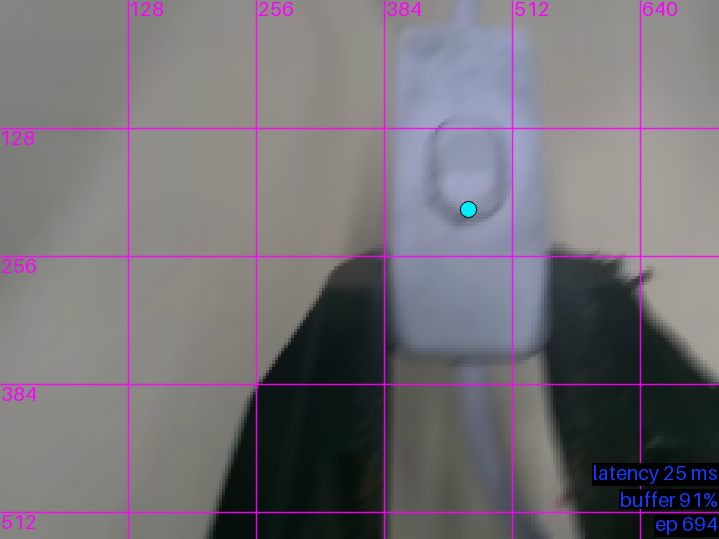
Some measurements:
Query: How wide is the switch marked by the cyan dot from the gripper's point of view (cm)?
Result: About 1.1 cm.
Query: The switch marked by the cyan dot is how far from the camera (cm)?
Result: I'd say 8.2 cm.
